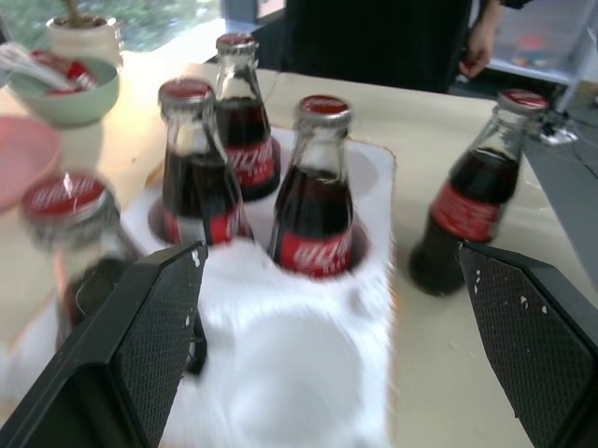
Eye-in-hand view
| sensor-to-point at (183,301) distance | 3.3 inches |
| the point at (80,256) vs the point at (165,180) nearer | the point at (80,256) |
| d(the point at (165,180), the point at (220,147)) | 1.4 inches |
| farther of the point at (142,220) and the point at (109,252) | the point at (142,220) |
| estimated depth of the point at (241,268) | 8.3 inches |
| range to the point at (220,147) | 8.0 inches |
